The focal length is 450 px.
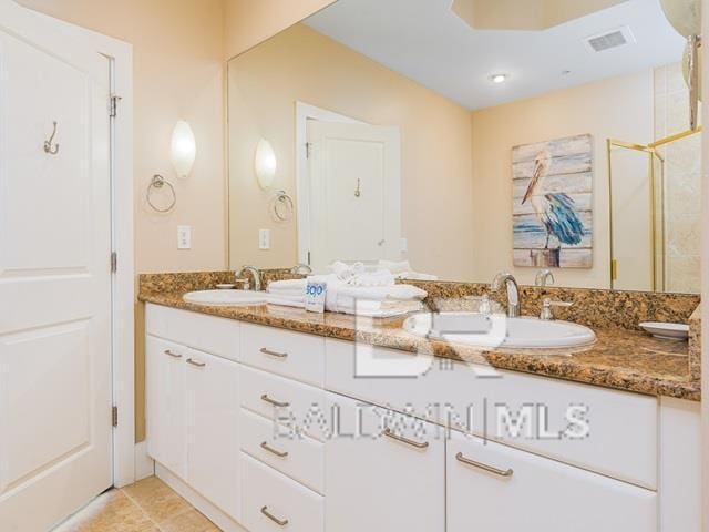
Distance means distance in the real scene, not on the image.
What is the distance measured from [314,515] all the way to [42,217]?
56.2 inches

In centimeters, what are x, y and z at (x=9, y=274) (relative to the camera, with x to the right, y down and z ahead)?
(-120, 3, 157)

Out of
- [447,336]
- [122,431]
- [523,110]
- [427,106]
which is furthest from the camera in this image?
[122,431]

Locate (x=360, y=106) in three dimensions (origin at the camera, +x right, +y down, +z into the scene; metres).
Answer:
(0.03, -0.68, 1.92)

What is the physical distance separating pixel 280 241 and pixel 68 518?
144 cm

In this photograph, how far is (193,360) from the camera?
1.73m

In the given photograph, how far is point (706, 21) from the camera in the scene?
25.2 inches

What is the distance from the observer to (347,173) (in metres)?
1.99

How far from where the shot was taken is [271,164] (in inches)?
92.7

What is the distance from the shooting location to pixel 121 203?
1974mm

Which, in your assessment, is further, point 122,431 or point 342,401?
point 122,431

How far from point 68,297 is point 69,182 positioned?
45 cm

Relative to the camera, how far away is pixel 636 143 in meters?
1.19

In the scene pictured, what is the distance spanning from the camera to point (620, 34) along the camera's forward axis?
120 cm

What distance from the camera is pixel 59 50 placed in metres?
1.72

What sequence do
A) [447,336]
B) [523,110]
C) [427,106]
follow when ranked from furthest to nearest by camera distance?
[427,106]
[523,110]
[447,336]

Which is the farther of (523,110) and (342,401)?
(523,110)

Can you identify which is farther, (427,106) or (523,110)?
(427,106)

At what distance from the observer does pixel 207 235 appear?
2.35 metres

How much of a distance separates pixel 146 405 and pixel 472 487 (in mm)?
1658

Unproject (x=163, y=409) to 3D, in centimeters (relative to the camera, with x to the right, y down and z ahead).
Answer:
(-82, 62, 193)

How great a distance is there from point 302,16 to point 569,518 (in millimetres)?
2118

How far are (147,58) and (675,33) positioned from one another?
205 centimetres
